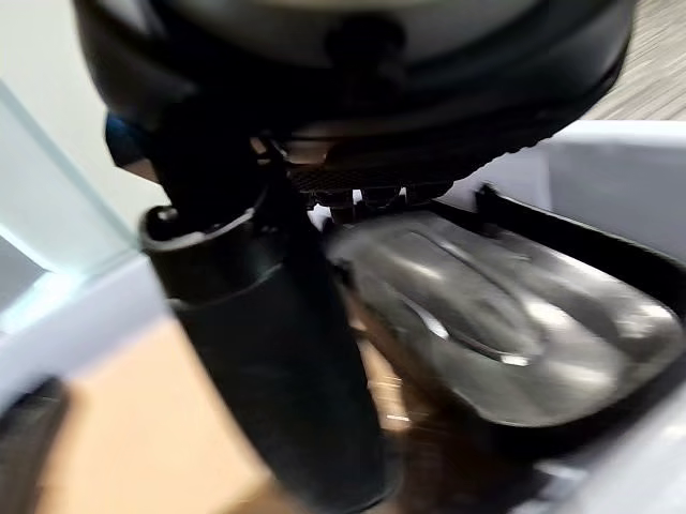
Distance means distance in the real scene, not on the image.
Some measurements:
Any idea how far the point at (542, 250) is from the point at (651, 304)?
1.9 in
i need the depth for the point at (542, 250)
6.7 in
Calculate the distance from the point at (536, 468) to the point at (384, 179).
5.3 in
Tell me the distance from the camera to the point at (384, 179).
2.8 in
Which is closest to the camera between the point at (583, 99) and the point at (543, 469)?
The point at (583, 99)
